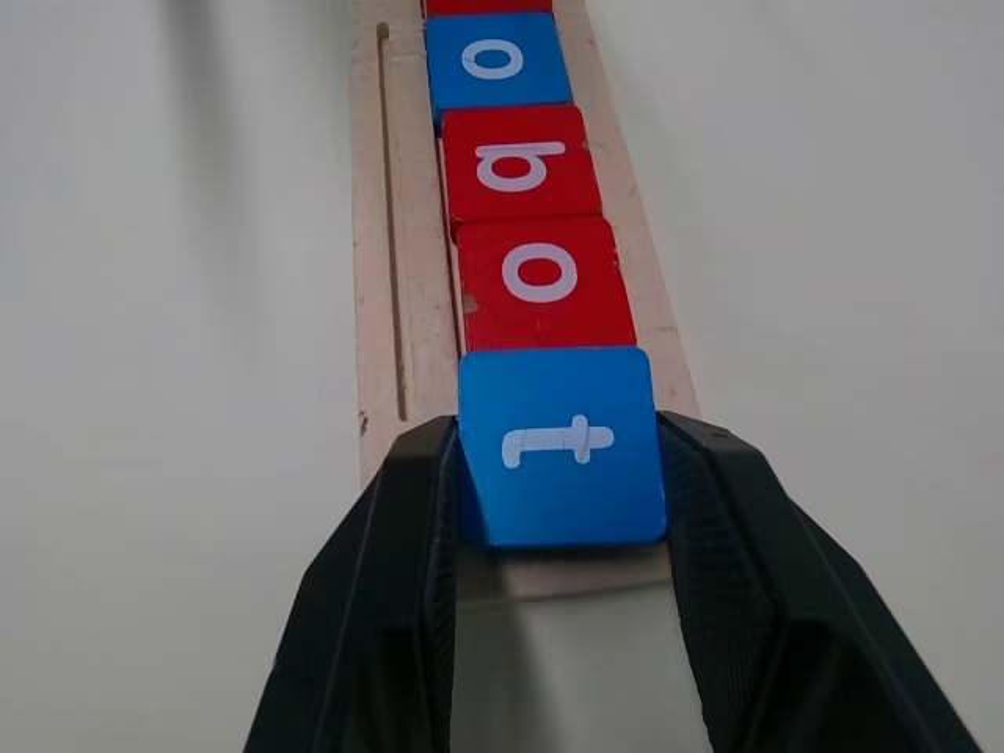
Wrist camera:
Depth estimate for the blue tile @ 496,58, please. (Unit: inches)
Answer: 5.2 in
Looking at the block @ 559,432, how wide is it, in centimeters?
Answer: 2.7 cm
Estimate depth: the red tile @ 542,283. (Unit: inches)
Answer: 4.2 in
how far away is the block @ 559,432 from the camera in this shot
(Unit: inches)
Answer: 3.5 in
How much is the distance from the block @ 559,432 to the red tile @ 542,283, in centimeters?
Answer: 3.0 cm
